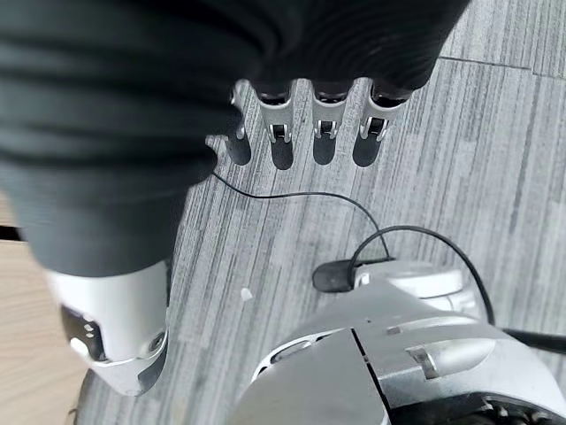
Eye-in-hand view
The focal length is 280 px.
Q1. How much distance separates the camera from the surface at [290, 32] in metres?
A1. 0.062 meters

Q2. I'd like the distance from the camera to the surface at [259, 78]. Answer in metres.
A2. 0.085 meters

Q3. Compute the depth of the surface at [343, 395] in camera coordinates. Answer in metres.
A3. 0.110 meters

Q4. Tell me the distance from the viewpoint to the surface at [227, 255]. Answer in metres.
A4. 0.639 meters

Q5. I'd like the distance from the camera to the surface at [473, 31]. Answer in metres.
A5. 0.590 meters

